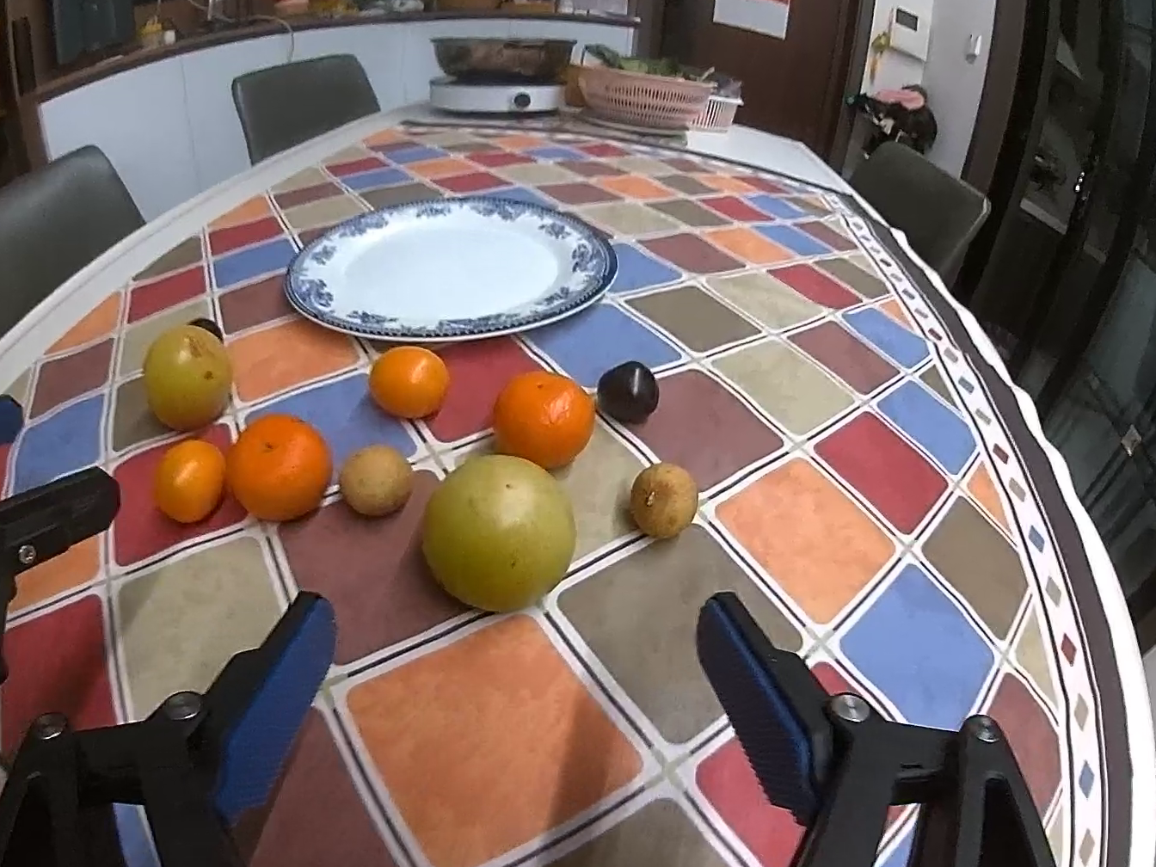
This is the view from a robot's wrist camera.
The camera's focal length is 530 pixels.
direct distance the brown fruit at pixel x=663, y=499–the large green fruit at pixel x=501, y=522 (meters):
0.064
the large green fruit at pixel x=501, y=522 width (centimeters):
4.8
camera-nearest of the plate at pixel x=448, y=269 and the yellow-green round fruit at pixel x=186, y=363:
yellow-green round fruit
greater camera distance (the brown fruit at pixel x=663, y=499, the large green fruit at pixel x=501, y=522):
brown fruit
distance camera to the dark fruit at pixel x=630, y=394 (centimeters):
22.6
